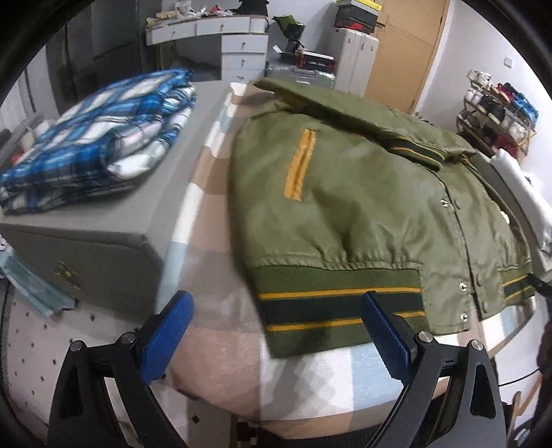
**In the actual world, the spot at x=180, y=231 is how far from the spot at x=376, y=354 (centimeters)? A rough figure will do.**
19

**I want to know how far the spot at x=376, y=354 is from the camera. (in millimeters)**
130

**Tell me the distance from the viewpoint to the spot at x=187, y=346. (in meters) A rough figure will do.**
0.12

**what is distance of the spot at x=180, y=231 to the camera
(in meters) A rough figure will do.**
0.17

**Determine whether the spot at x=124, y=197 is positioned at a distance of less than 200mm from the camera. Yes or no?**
yes

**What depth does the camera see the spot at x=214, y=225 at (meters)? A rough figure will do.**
0.18

